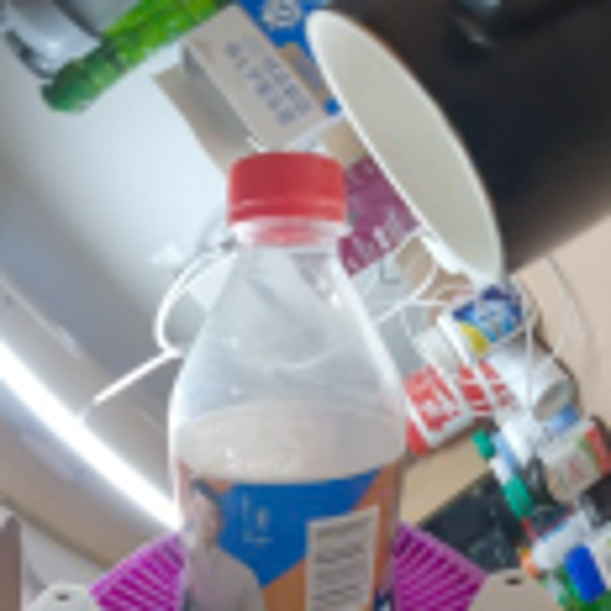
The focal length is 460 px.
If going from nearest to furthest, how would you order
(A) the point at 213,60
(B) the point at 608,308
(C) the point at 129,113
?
(B) the point at 608,308
(A) the point at 213,60
(C) the point at 129,113

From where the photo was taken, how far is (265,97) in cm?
31.8

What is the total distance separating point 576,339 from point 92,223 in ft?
1.972

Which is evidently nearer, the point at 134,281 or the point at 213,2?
the point at 213,2

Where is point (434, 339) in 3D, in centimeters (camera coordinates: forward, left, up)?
(42.8, -12.4, -3.2)

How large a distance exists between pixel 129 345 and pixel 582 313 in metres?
0.612

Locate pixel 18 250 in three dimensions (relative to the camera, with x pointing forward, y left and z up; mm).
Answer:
(585, 424, 89)

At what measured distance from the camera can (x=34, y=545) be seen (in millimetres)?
304

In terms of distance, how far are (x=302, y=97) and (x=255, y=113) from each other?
0.122 ft

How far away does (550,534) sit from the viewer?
460mm

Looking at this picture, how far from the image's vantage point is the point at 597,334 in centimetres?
28.8

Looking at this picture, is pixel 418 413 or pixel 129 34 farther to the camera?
pixel 418 413

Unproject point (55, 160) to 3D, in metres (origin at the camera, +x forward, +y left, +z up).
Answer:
(0.543, 0.340, 0.205)

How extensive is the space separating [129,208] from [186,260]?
0.112m

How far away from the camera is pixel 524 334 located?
17.36 inches

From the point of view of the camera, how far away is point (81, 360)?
54.4 cm

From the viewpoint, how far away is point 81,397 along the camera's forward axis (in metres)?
0.491

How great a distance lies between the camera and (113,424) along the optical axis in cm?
52.6

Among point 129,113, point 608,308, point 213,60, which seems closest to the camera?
point 608,308

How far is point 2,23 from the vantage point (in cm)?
21.9

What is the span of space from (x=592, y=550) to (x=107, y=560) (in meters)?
0.477

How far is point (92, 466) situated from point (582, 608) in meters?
0.544

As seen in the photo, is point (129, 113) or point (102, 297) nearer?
point (129, 113)
